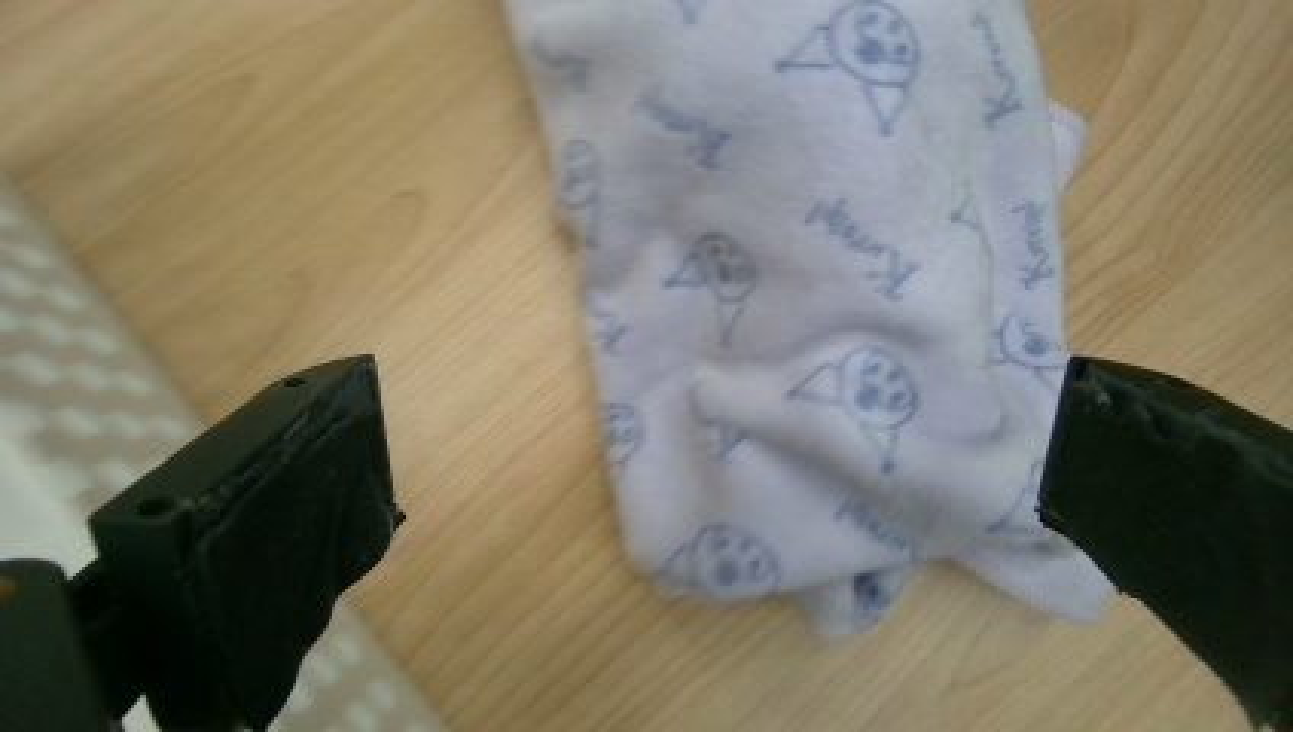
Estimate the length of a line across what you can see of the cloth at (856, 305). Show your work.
Real span ≈ 13.6 cm
Edges: (586, 323), (1061, 292)
Span in the image = sqrt((1061 - 586)^2 + (323 - 292)^2) = 476 px
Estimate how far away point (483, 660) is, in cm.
19.0
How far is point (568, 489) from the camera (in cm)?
19.7
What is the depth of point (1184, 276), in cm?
21.8
